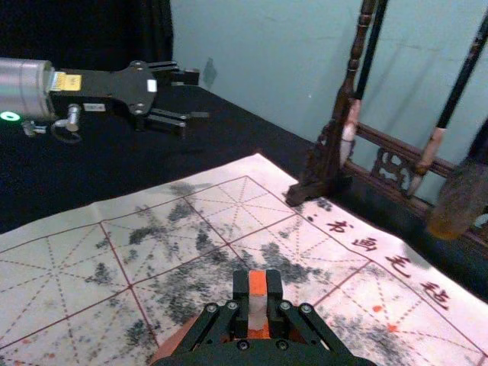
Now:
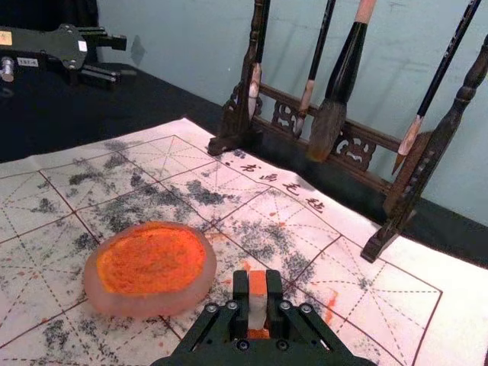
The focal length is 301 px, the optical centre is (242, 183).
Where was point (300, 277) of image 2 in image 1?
out of view
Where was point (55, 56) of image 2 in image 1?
[122, 100]
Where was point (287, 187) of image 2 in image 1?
[393, 262]
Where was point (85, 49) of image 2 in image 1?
[154, 90]
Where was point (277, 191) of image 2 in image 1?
[379, 268]
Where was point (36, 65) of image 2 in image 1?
[103, 109]
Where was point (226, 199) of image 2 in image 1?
[311, 275]
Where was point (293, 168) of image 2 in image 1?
[397, 229]
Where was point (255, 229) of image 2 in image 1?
[354, 331]
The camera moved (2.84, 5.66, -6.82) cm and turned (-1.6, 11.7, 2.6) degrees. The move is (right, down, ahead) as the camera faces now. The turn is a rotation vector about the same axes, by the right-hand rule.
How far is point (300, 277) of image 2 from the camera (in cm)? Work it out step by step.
Match in image 1: out of view, so can't triangulate
Estimated depth ~ 26.4 cm
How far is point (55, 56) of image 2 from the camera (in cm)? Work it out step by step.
Match in image 1: (122, 100)
Lens distortion: small
Without the rotation = (122, 100) rotated by (1.6, -11.7, -2.6) degrees = (37, 88)
Parallax in y = 88 - 56 = 32 px
Pixels from centre = 88 - 183 = -95 px
Depth = (focal length * move down - pixels from centre * move ahead) / parallax = (301 * 5.66 - (-95) * (-6.82)) / 32 = (1703.66 - 647.9) / 32 = 1055.76 / 32 = 33.0 cm
